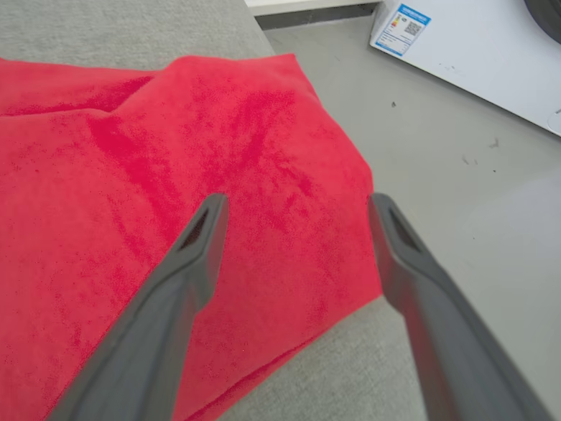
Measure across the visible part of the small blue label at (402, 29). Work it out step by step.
Actual size: about 11.4 cm
Opposite edges: (388, 50), (417, 10)
Size in the image = sqrt((417 - 388)^2 + (50 - 10)^2) = 49 px
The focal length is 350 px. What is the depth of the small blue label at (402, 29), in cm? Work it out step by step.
Distance from the camera = focal length * actual size / size in the image = 350 * 11.4 / 49 = 81.4 cm
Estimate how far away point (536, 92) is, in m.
0.89
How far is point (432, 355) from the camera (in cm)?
6.6
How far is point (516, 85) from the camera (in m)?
0.89
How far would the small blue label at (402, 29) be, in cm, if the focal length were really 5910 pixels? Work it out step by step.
Distance from the camera = focal length * actual size / size in the image = 5910 * 11.4 / 49 = 1375.0 cm
